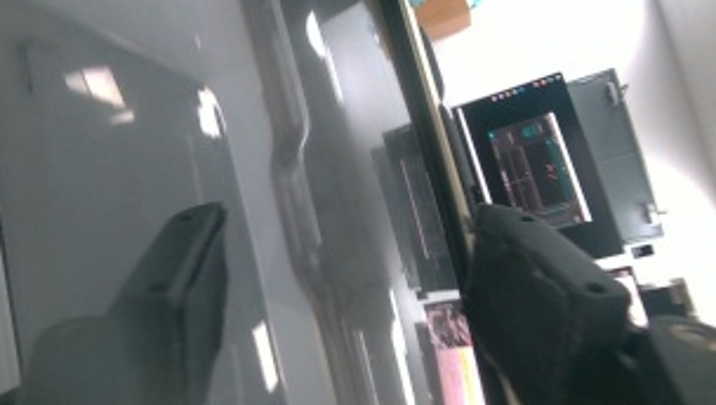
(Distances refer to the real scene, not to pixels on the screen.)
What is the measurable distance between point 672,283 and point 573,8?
217.1 centimetres

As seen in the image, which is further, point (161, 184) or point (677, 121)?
point (677, 121)

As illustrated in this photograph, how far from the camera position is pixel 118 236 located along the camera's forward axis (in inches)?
7.42

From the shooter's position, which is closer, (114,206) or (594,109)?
(114,206)

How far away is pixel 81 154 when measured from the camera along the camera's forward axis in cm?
18.1

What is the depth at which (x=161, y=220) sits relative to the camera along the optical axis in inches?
8.56

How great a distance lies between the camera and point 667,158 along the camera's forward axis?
13.064 ft

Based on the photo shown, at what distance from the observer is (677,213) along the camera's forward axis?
155.86 inches

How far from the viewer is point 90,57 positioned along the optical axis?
20.2cm

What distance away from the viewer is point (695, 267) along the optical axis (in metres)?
3.927

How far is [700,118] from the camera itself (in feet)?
13.003

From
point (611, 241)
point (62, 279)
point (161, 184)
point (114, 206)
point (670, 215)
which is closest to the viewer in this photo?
point (62, 279)

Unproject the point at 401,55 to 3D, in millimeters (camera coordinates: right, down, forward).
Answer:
(90, -315, 1116)

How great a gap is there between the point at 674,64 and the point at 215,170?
4527mm

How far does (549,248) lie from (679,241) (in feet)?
14.727

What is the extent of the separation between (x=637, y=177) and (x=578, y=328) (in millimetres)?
4315

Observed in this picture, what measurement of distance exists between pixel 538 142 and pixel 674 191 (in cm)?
282.9

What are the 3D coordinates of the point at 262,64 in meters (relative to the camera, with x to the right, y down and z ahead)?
(-0.020, -0.029, 0.107)

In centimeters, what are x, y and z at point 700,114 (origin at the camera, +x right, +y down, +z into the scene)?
(244.4, -63.3, 395.5)

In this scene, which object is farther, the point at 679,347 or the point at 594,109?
the point at 594,109

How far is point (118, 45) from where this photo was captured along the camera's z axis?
223mm

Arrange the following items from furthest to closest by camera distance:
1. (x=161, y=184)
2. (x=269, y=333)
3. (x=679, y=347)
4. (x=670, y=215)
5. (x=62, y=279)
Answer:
(x=670, y=215), (x=269, y=333), (x=161, y=184), (x=62, y=279), (x=679, y=347)
